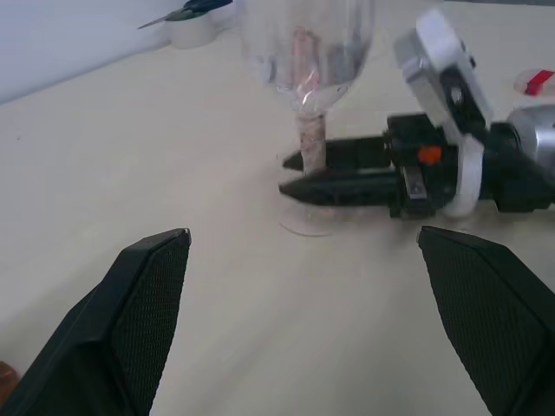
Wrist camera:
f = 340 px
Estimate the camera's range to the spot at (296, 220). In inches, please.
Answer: Roughly 9.8 in
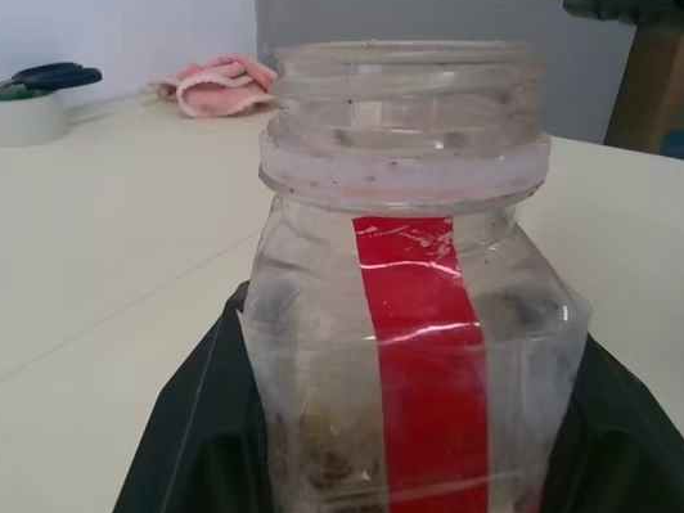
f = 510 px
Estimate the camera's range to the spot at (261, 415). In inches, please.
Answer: Roughly 2.5 in
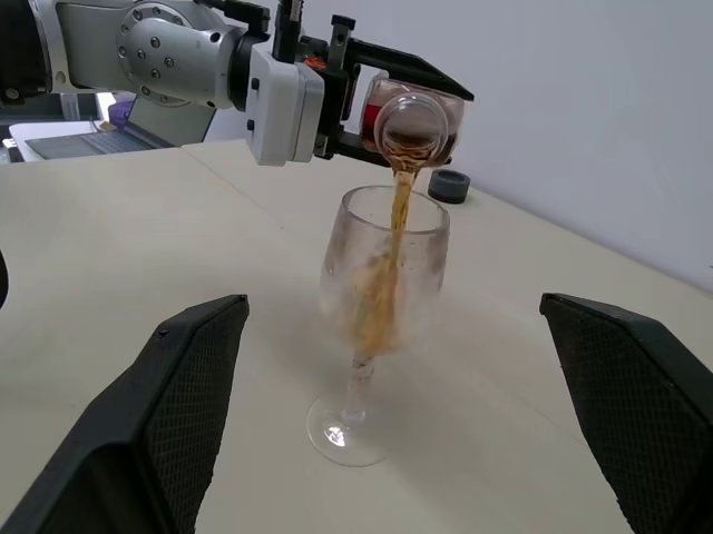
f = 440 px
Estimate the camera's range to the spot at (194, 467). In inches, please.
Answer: Roughly 2.8 in
